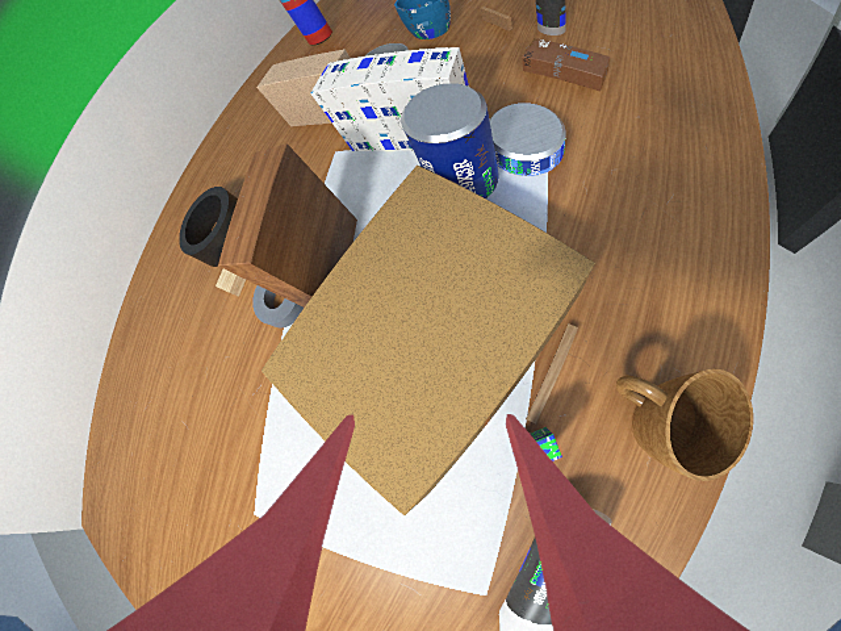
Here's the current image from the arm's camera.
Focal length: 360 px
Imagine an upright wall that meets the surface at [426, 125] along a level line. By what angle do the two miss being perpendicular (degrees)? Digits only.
0

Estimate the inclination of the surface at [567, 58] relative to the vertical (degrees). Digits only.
89

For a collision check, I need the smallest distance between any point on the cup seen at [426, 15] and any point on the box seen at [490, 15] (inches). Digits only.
2

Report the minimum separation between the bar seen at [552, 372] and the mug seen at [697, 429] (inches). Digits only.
2

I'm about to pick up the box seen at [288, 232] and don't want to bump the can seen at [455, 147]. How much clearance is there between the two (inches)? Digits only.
4

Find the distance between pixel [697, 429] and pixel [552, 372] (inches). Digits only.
6

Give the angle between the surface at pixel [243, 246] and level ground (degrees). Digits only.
0

